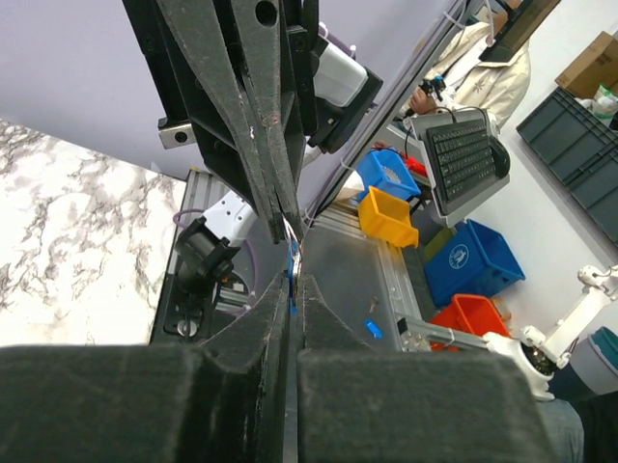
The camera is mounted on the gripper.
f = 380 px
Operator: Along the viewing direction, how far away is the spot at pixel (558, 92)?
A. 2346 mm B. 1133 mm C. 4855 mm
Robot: A
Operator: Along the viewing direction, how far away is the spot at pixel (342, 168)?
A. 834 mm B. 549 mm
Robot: A
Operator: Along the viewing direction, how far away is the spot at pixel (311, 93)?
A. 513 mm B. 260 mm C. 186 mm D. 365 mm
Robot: C
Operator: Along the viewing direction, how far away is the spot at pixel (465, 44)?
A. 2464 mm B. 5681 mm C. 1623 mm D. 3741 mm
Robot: C
